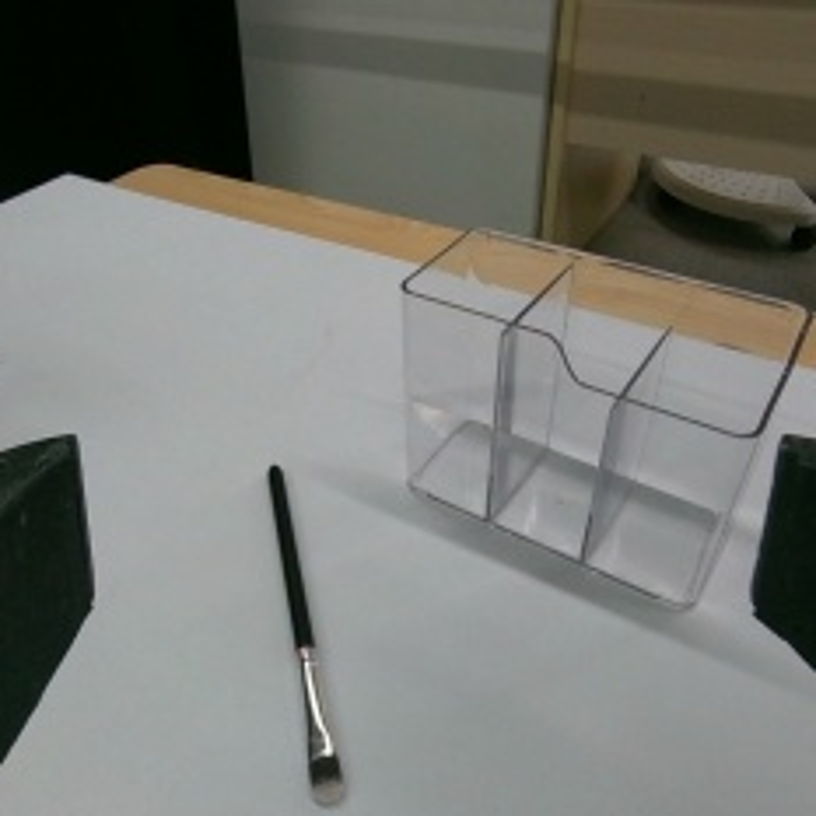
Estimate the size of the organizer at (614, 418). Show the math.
Physical size ~ 12.2 cm
Opposite edges: (405, 327), (747, 462)
Size in the image = sqrt((747 - 405)**2 + (462 - 327)**2) = 368 px
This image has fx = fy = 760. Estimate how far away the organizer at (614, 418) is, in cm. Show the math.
Distance from the camera = focal length * physical size / size in the image = 760 * 12.2 / 368 = 25.2 cm
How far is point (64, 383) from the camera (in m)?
0.419
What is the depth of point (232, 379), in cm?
41.2
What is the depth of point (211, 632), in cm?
28.6
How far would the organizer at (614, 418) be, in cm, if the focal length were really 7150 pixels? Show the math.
Distance from the camera = focal length * physical size / size in the image = 7150 * 12.2 / 368 = 237.0 cm
